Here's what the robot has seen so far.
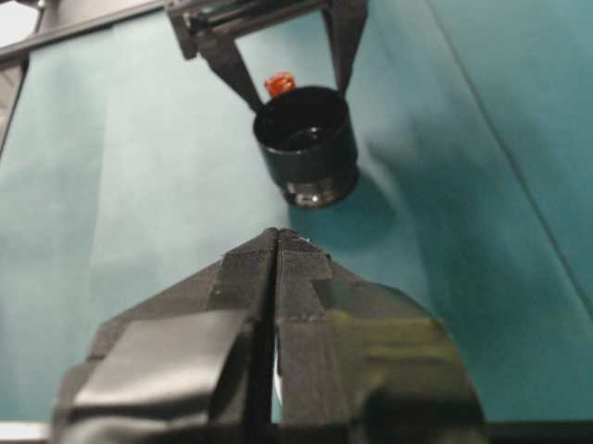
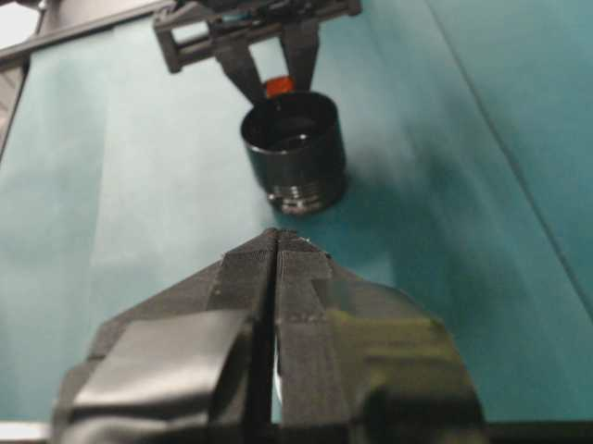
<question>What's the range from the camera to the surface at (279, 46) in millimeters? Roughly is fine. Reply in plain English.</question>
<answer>Looks like 601mm.</answer>
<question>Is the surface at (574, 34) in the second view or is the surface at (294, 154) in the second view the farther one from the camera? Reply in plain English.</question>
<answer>Looks like the surface at (574, 34) in the second view.</answer>
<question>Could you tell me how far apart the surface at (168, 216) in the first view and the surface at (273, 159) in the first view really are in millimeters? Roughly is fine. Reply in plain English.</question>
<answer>Straight line: 130mm.</answer>
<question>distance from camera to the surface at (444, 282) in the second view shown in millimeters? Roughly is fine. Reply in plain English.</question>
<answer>Looks like 385mm.</answer>
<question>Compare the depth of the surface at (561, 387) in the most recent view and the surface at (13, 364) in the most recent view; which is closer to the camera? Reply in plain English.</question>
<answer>I'd say the surface at (561, 387) in the most recent view.</answer>
